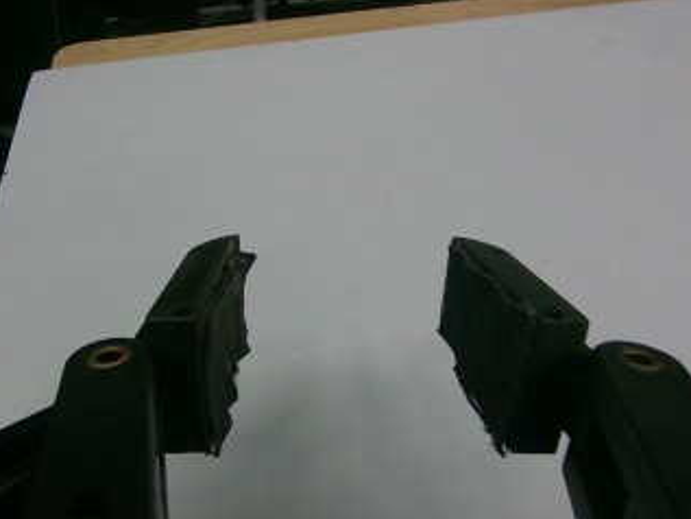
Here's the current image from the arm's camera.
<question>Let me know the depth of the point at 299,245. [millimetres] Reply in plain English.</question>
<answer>The range from the camera to the point at 299,245 is 224 mm.</answer>
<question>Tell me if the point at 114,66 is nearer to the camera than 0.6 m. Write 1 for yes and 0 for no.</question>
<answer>1</answer>
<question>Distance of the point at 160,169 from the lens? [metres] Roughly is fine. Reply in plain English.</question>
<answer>The estimated depth of the point at 160,169 from the camera is 0.26 m.</answer>
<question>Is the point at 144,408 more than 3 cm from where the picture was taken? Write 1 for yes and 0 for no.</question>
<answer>1</answer>
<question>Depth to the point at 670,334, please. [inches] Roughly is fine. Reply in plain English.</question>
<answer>The point at 670,334 has a depth from the camera of 8 in.</answer>
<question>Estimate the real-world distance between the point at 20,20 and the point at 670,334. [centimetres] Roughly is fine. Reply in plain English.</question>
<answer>The segment joining the point at 20,20 and the point at 670,334 has a length of 135 cm.</answer>
